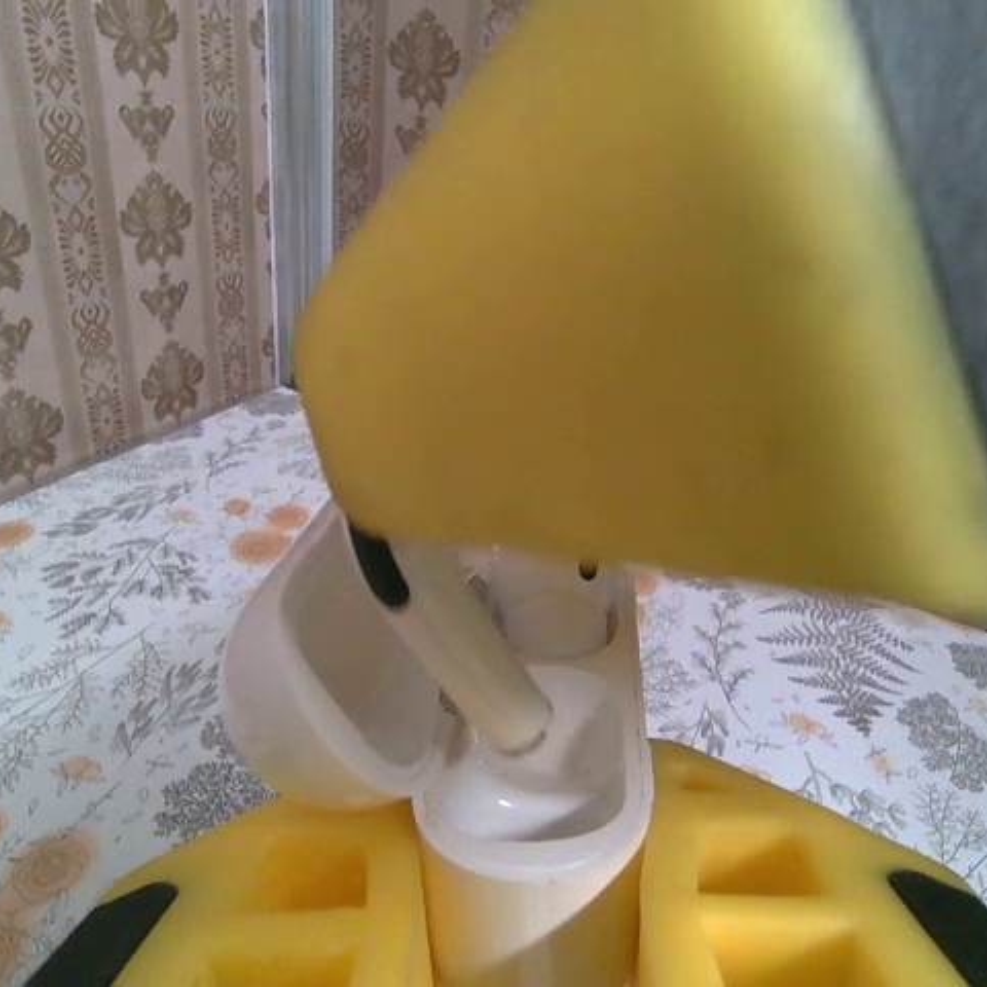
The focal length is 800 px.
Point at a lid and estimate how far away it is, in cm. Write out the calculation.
Pixel: (336, 714)
Opposite edges: (264, 585), (384, 803)
Size in pixels = √((384 − 264)² + (803 − 585)²) = 249 px
True size ≈ 2.0 cm
Distance = focal length × true size ÷ size in pixels = 800 × 2.0 ÷ 249 = 6.4 cm
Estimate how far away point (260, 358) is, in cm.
78.6
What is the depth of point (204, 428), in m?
0.675
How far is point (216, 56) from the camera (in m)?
0.630
